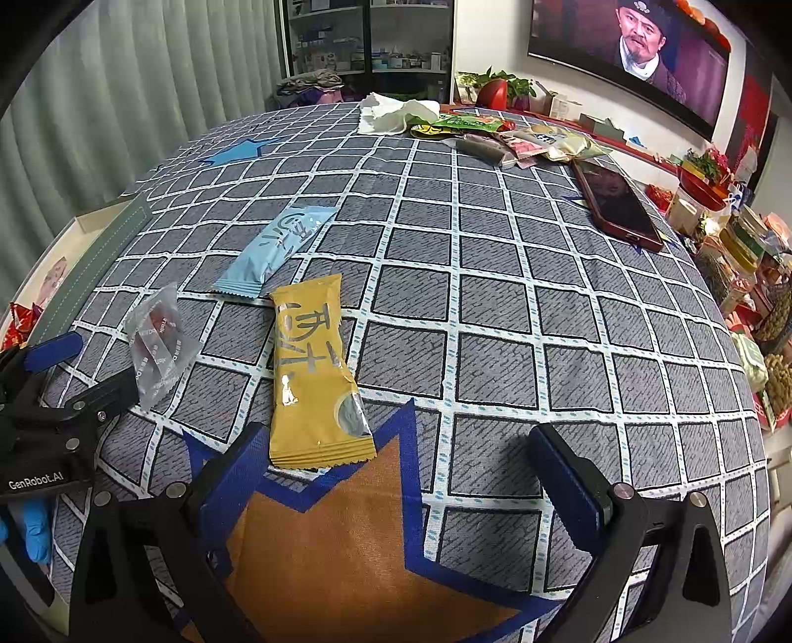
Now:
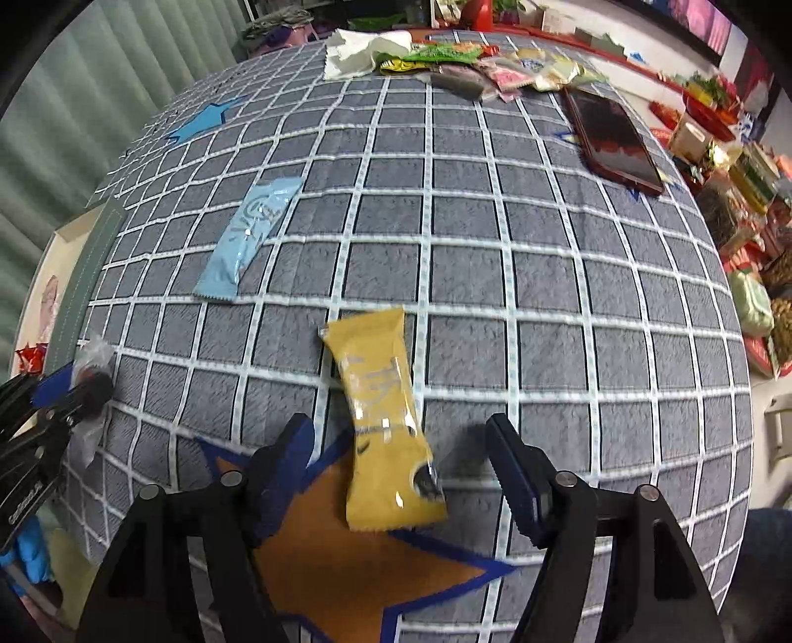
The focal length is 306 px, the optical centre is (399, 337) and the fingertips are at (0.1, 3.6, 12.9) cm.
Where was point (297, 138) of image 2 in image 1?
[332, 176]
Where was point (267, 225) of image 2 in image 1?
[298, 240]
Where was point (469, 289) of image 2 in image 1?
[496, 315]
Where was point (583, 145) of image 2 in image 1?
[591, 208]
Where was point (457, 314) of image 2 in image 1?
[487, 334]
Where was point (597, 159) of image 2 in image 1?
[603, 218]
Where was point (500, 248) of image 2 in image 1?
[524, 283]
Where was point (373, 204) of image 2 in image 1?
[404, 236]
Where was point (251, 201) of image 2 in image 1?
[286, 216]
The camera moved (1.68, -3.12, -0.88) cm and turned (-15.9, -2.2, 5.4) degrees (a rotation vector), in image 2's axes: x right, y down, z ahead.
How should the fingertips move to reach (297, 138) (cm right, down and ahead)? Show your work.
Same point in image 1: (332, 176)
Lens distortion: too large to triangulate
Depth by eye ≈ 19.5 cm
Right of the camera ≈ -8.1 cm
Down from the camera ≈ -15.9 cm
Offset = (right, down, depth) - fingertips = (-8.1, -15.9, 19.5) - (0.1, 3.6, 12.9) = (-8.2, -19.5, 6.6) cm
Between the fingers? no
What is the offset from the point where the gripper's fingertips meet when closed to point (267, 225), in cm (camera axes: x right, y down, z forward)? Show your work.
Same point in image 1: (298, 240)
Lens distortion: too large to triangulate
Depth by eye ≈ 16.0 cm
Right of the camera ≈ -7.8 cm
Down from the camera ≈ -6.6 cm
Offset = (right, down, depth) - fingertips = (-7.8, -6.6, 16.0) - (0.1, 3.6, 12.9) = (-7.9, -10.2, 3.1) cm
Between the fingers? no
